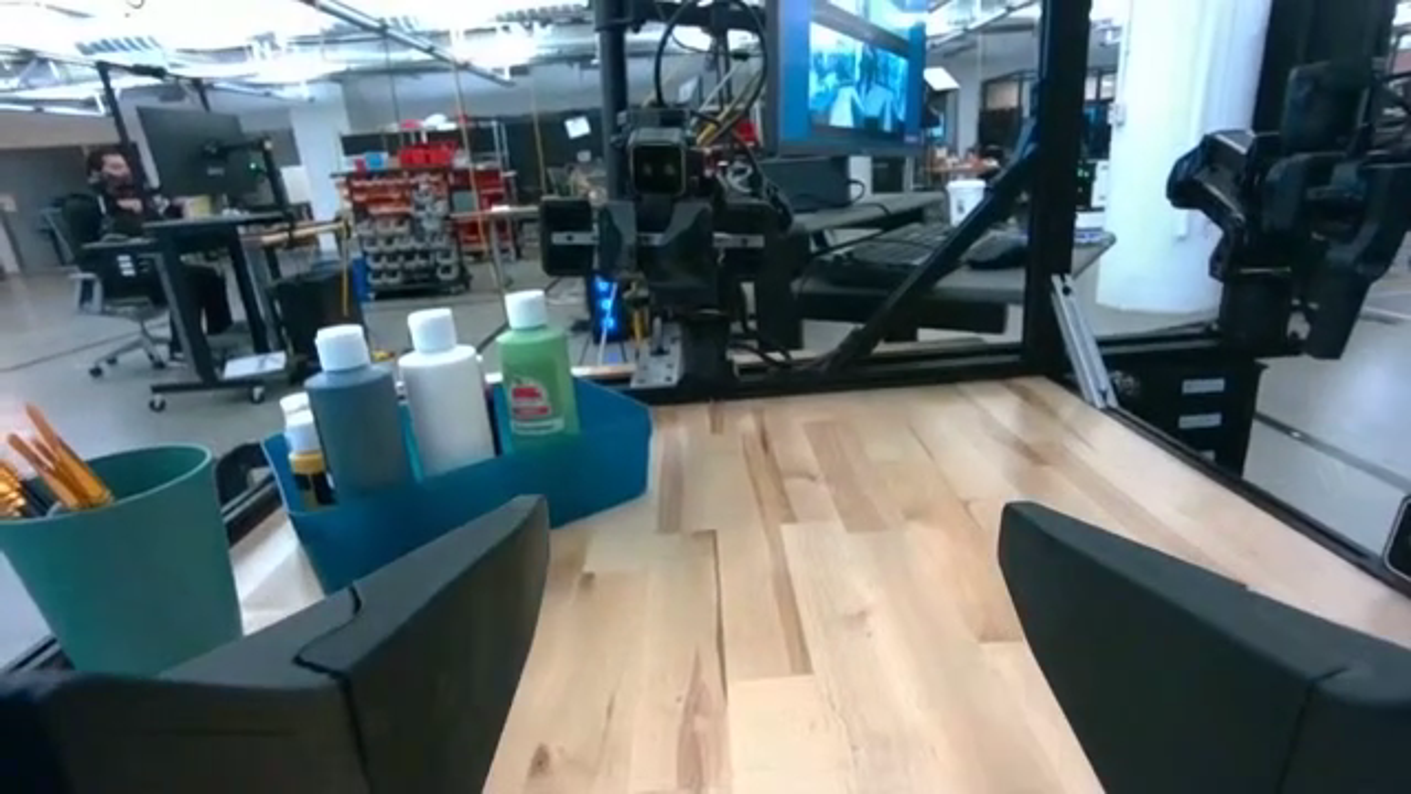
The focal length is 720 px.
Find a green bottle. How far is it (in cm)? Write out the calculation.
Position in the image: (536, 367)
Edges: (504, 372), (570, 365)
Size in the image = √((570 − 504)² + (372 − 365)²) = 66 px
True size ≈ 4.4 cm
Depth = focal length × true size / size in the image = 720 × 4.4 / 66 = 48.0 cm
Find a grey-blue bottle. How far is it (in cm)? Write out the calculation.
Position in the image: (349, 389)
Edges: (334, 327), (380, 491)
Size in the image = √((380 − 334)² + (491 − 327)²) = 170 px
True size ≈ 10.1 cm
Depth = focal length × true size / size in the image = 720 × 10.1 / 170 = 42.8 cm
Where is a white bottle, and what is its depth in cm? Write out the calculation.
Position in the image: (444, 382)
Edges: (406, 397), (483, 381)
Size in the image = √((483 − 406)² + (397 − 381)²) = 79 px
True size ≈ 4.8 cm
Depth = focal length × true size / size in the image = 720 × 4.8 / 79 = 43.7 cm
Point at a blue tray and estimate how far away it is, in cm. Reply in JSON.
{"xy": [585, 473], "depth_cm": 45.0}
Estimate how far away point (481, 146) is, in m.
3.821
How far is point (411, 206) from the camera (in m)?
3.833
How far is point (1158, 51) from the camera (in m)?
2.708
